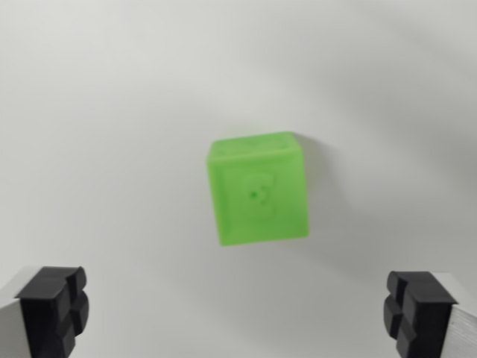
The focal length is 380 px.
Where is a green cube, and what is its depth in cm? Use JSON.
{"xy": [257, 171], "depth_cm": 20.9}
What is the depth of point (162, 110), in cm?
24.8
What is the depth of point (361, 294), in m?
0.288
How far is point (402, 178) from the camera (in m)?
0.262
